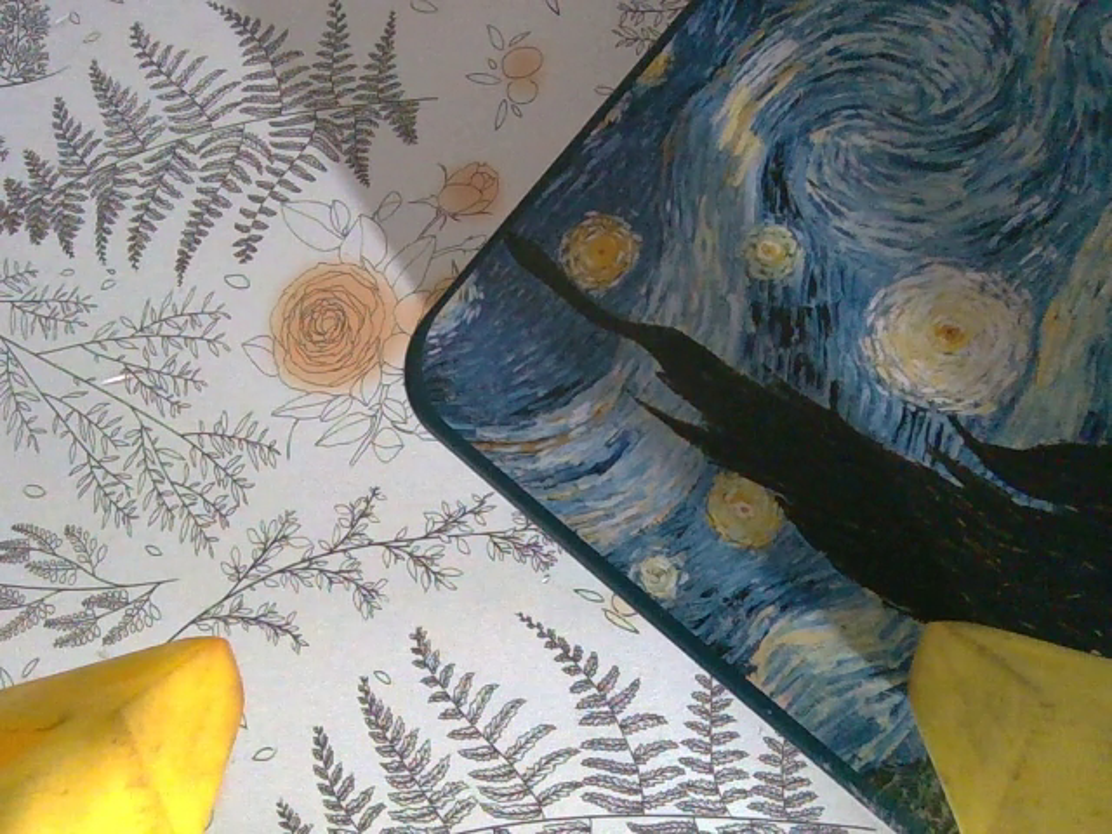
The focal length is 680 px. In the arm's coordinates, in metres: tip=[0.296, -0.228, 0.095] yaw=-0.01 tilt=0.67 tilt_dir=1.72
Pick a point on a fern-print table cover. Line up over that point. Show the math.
Fern-print table cover: at (252, 183)
Going straight down, the gripper lands at: (613, 618)
Gap right in the image ≈ -0.112 m
Gap up in the image ≈ 0.134 m
Image right, in the arm's axes = (cos(yaw), sin(yaw)) = (cos(-0.01), sin(-0.01)) = (1.000, -0.010)
Image up, in the arm's axes = (-sin(yaw), cos(yaw)) = (0.010, 1.000)
Move = gap right * image right + gap up * image up = -0.112 * (1.000, -0.010) + 0.134 * (0.010, 1.000) = (-0.111, 0.135) m
Goal = tip + move = (0.296, -0.228) + (-0.111, 0.135) = (0.185, -0.093) m
Length of the move = sqrt((-0.111)^2 + 0.135^2) = 0.175 m
Lined up already (within 0.02 m)? 0.175 >= 0.02, so no
